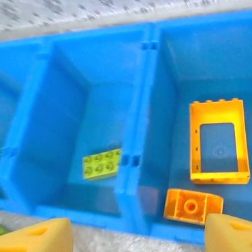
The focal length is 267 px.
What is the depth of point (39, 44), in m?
0.370
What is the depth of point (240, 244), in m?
0.068
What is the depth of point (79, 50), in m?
0.367
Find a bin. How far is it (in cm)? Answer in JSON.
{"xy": [151, 27], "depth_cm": 30.9}
